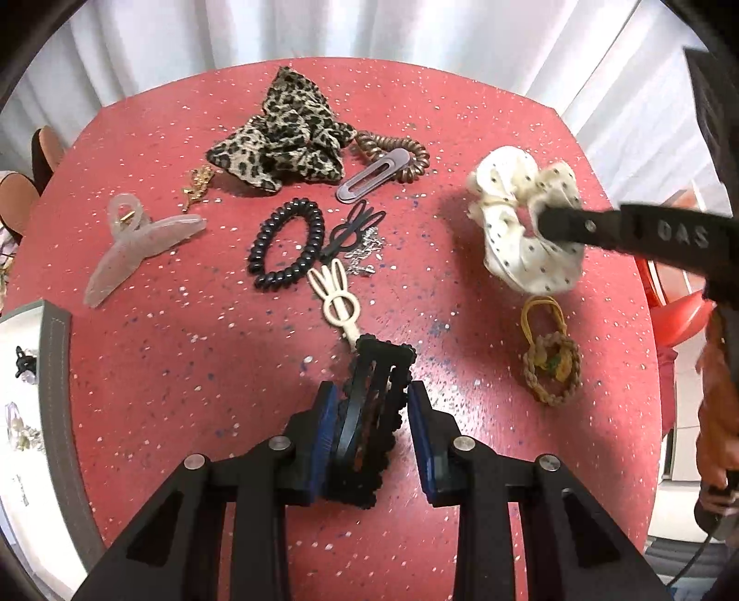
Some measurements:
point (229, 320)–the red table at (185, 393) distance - 5.1 cm
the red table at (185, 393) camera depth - 13.3 cm
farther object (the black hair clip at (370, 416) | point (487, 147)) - point (487, 147)
